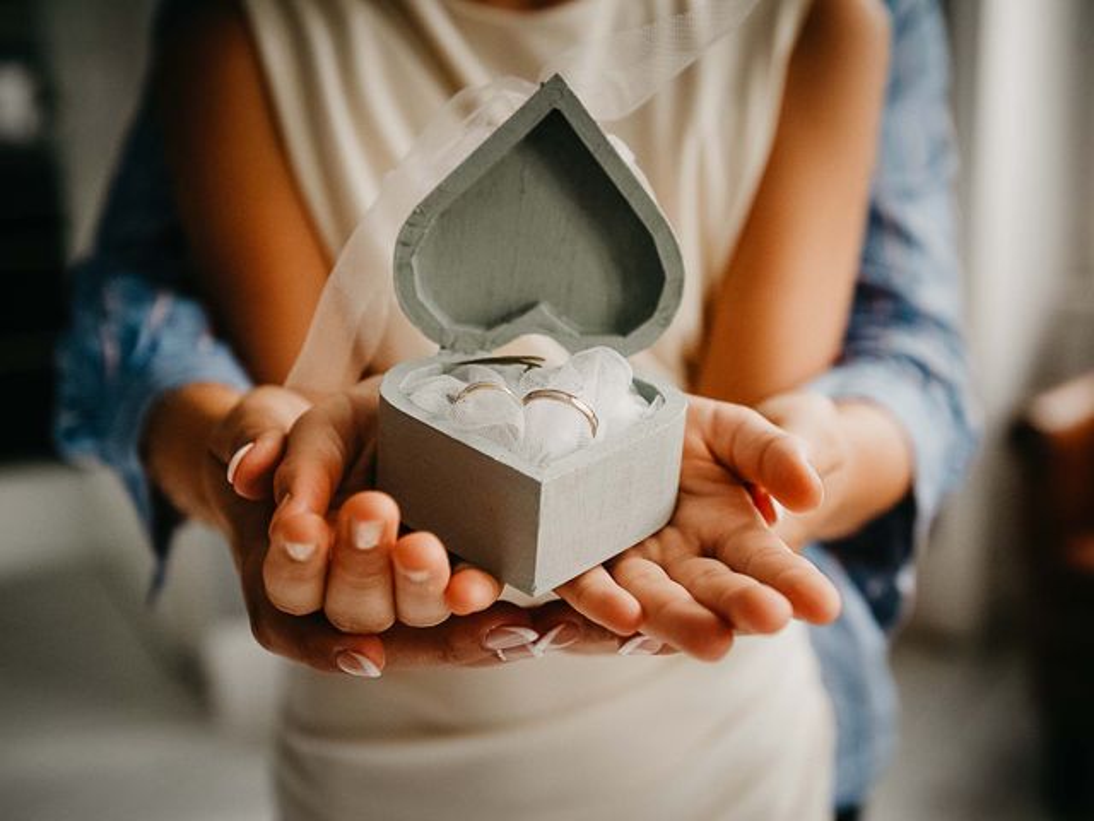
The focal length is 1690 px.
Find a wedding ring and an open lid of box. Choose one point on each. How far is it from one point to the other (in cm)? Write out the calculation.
Wedding ring: at (566, 401), depth ≈ 43.8 cm
Open lid of box: at (539, 240), depth ≈ 47.0 cm
Difference in the image plane ≈ 4.5 cm
Depth difference = 47.0 − 43.8 = 3.2 cm
Straight-line distance = √(difference in the image plane² + depth difference²) = √(4.5² + 3.2²) = 5.5 cm
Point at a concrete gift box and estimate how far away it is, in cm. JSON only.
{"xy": [547, 283], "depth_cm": 47.7}
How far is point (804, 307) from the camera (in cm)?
53.1
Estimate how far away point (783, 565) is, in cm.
42.0
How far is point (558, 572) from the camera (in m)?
0.437
